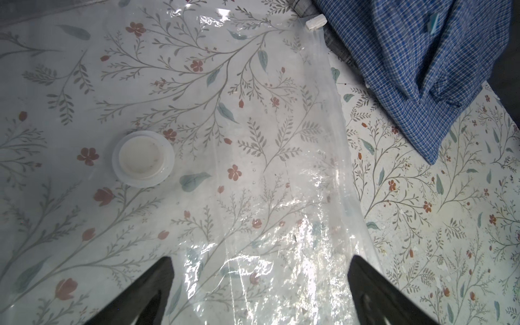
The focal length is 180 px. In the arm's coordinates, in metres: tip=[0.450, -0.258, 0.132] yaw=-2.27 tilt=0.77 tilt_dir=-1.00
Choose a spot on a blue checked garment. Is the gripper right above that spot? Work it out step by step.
Blue checked garment: pixel (425, 72)
Going straight down, the gripper lands at: (232, 237)
Gap right in the image ≈ 0.275 m
Gap up in the image ≈ 0.215 m
Image right, in the arm's axes = (cos(yaw), sin(yaw)) = (cos(-2.27), sin(-2.27)) = (-0.644, -0.765)
Image up, in the arm's axes = (-sin(yaw), cos(yaw)) = (0.765, -0.644)
Move = gap right * image right + gap up * image up = 0.275 * (-0.644, -0.765) + 0.215 * (0.765, -0.644) = (-0.013, -0.349) m
New position = tip + move = (0.450, -0.258) + (-0.013, -0.349) = (0.437, -0.607) m
Length of the move = sqrt((-0.013)^2 + (-0.349)^2) = 0.349 m
Lined up (within 0.02 m)? 0.349 >= 0.02, so no
